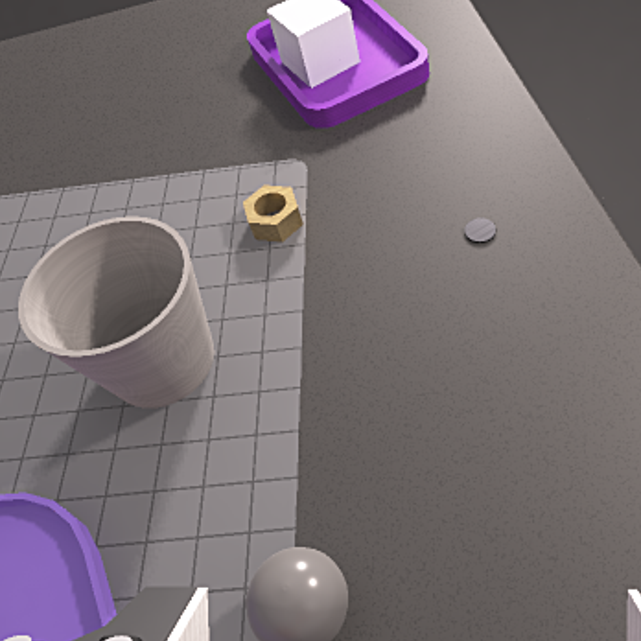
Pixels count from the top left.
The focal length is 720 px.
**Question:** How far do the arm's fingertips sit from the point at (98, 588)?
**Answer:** 254 millimetres

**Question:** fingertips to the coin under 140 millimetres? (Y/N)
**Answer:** N

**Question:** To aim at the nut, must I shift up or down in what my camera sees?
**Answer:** up

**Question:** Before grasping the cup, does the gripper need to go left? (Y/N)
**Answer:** Y

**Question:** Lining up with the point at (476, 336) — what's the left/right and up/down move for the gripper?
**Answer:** 34 millimetres to the right, then 11 millimetres up

